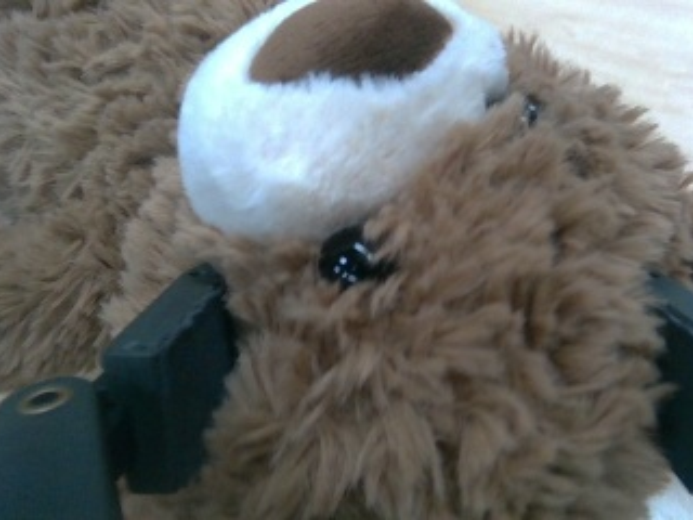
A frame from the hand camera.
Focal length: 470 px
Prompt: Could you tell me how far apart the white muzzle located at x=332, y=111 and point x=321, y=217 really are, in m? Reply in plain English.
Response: The vector from the white muzzle located at x=332, y=111 to point x=321, y=217 has a length of 0.018 m.

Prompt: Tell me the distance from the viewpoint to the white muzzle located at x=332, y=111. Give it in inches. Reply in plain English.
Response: In camera coordinates, the white muzzle located at x=332, y=111 has a depth of 3.1 in.

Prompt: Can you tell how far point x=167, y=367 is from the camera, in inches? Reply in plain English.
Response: The estimated depth of point x=167, y=367 from the camera is 2.6 in.

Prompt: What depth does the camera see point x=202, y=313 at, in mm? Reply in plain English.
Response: Point x=202, y=313 lies at roughly 74 mm from the camera.

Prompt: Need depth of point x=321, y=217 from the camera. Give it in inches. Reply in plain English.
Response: From the lens, point x=321, y=217 is about 3.0 in away.

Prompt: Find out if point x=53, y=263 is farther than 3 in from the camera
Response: Yes

